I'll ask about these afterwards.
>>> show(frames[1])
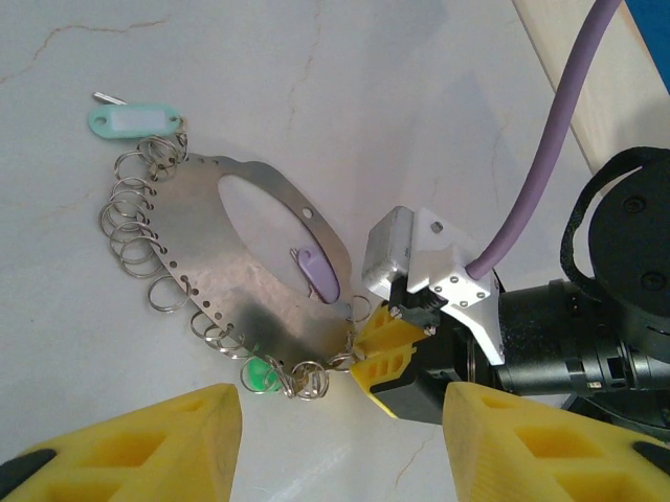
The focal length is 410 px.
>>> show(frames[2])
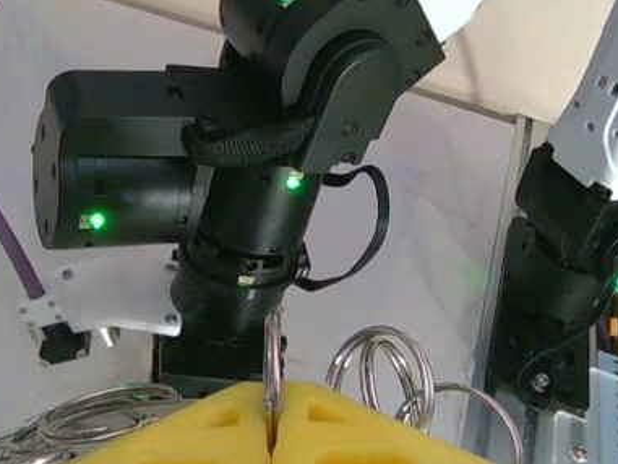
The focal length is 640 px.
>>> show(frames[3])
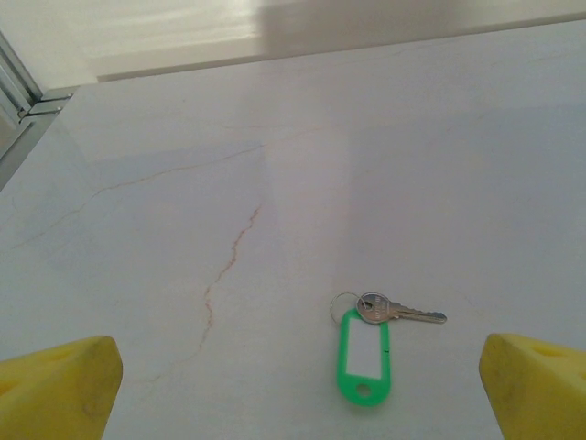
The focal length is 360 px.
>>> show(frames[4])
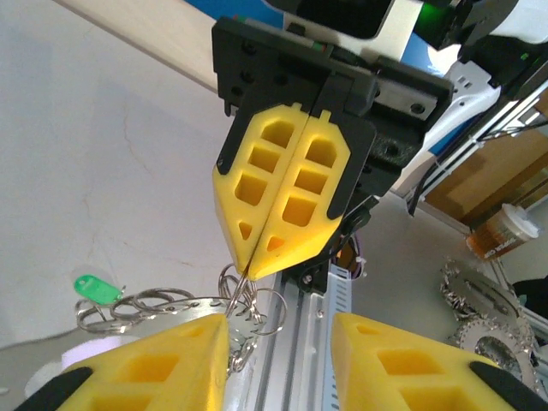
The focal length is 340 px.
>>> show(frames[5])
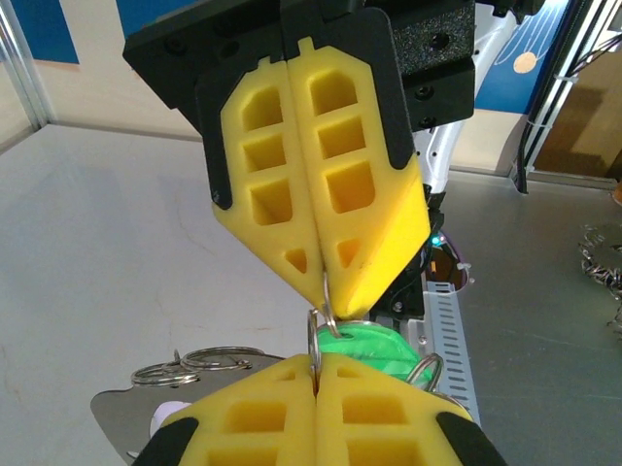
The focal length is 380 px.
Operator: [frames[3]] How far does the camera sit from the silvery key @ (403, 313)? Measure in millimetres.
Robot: approx. 173 mm
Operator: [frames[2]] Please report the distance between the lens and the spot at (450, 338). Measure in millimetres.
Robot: approx. 496 mm
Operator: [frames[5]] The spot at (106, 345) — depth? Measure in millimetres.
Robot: approx. 437 mm
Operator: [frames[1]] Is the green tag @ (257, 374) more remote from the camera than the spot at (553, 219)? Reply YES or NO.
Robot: NO
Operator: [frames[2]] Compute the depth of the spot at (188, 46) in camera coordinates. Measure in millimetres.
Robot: approx. 772 mm
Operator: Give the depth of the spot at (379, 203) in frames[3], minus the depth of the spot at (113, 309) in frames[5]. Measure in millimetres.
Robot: -251 mm
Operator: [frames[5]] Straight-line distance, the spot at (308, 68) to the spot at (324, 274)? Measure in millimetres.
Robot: approx. 49 mm
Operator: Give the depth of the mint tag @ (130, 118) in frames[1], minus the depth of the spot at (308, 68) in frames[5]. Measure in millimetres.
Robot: 155 mm
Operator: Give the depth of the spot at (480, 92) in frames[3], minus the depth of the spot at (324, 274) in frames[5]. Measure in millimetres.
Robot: 213 mm
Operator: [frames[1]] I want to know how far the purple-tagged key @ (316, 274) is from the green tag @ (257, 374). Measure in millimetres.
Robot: approx. 82 mm
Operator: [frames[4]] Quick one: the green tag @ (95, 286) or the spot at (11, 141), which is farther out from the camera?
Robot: the spot at (11, 141)
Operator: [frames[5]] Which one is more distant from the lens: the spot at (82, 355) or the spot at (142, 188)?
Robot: the spot at (142, 188)
